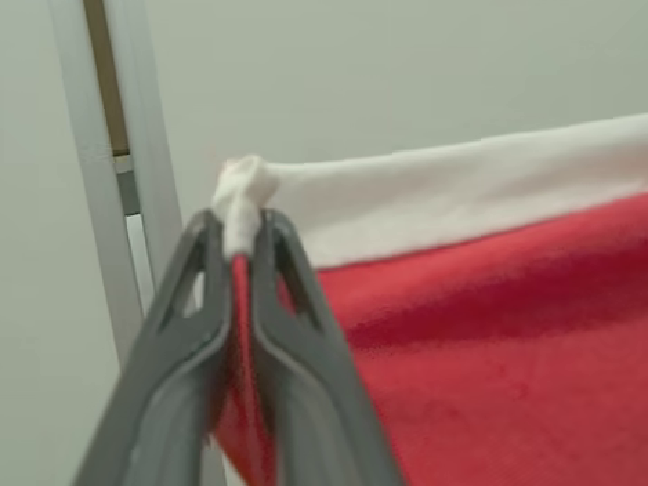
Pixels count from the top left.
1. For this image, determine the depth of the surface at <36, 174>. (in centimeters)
Approx. 57 centimeters
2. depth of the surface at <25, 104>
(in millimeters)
Approx. 557 millimeters
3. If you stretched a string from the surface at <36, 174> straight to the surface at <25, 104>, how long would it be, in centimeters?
Approx. 6 centimeters
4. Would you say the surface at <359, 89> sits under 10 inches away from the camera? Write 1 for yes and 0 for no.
0
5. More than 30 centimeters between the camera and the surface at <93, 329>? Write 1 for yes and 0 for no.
1
